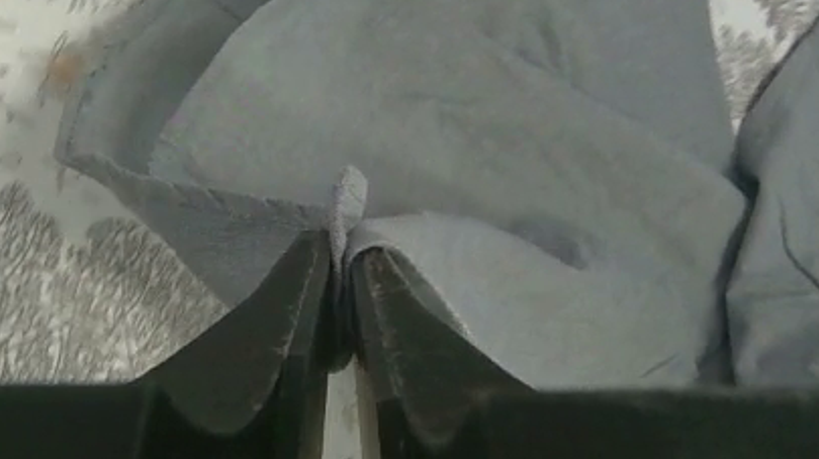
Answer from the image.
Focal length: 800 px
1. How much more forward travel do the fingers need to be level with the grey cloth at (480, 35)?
17.7 cm along the approach axis.
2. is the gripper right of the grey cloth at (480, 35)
No.
